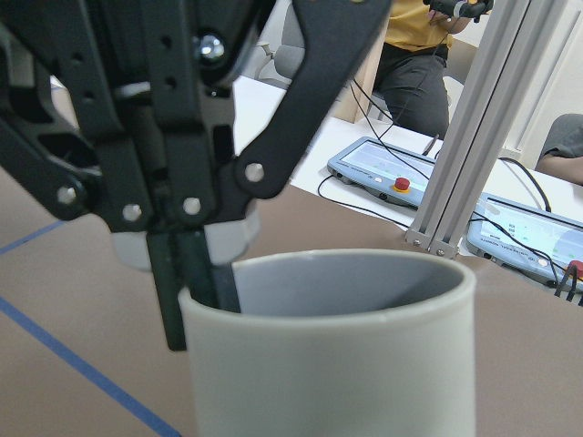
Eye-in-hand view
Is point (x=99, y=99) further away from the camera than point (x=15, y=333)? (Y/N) N
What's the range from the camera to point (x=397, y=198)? About 0.846 meters
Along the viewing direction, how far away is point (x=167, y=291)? About 0.133 meters
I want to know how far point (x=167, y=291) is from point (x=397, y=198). About 0.758 meters
